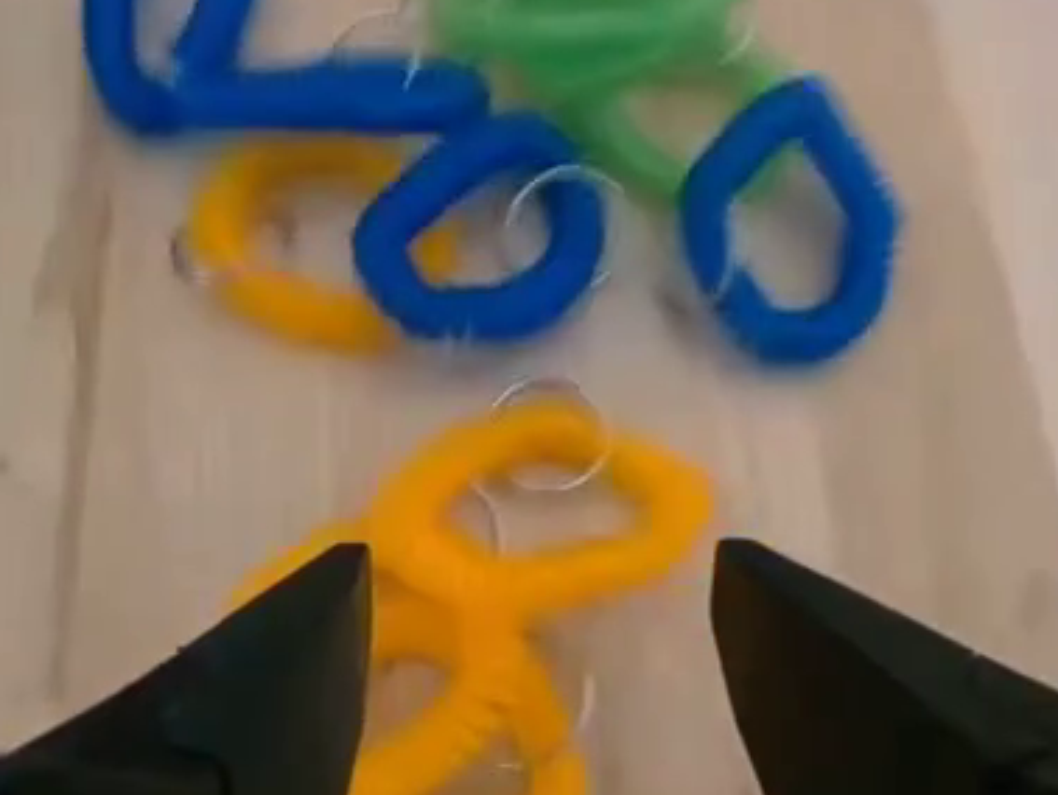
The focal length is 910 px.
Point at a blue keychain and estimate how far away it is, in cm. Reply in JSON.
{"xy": [785, 334], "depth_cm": 17.6}
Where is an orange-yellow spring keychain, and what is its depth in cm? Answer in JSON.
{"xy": [460, 594], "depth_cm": 15.1}
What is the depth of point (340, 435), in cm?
17.4
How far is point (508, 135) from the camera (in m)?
0.182
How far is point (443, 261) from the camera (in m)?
0.185
